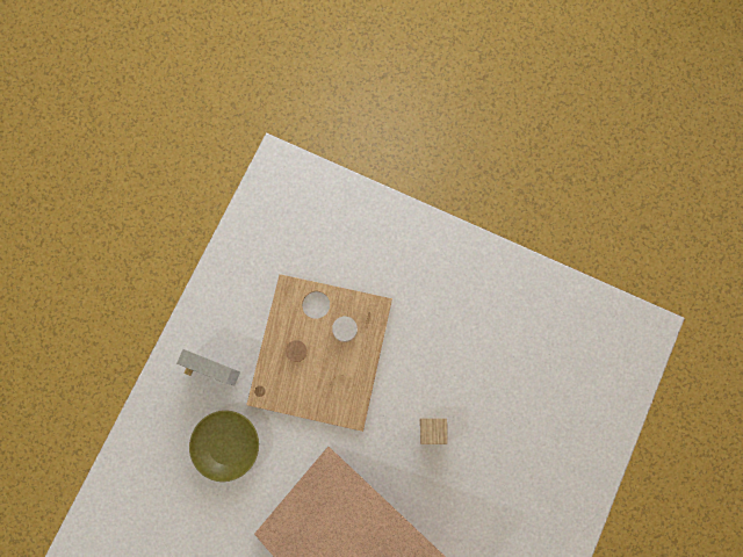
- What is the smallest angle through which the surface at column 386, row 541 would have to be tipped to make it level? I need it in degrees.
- Roughly 28°.
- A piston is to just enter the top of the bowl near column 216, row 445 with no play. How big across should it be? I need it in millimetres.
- Roughly 95 millimetres.
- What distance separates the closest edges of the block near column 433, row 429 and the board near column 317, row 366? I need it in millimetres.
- Roughly 77 millimetres.
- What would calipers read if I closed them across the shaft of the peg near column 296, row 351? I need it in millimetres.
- Roughly 31 millimetres.
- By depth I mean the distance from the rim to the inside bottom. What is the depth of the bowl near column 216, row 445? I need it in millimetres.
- Roughly 21 millimetres.
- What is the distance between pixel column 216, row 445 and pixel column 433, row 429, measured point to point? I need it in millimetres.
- Roughly 315 millimetres.
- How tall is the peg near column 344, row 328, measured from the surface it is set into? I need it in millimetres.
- Roughly 17 millimetres.
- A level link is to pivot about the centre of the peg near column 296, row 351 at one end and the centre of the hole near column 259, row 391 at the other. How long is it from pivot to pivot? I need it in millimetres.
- Roughly 79 millimetres.
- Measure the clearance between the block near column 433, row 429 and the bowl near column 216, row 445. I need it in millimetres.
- Roughly 230 millimetres.
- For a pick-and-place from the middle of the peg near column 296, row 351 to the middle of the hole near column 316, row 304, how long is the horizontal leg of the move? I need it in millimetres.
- Roughly 75 millimetres.
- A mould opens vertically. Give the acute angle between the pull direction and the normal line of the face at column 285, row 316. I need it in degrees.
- Roughly 0°.
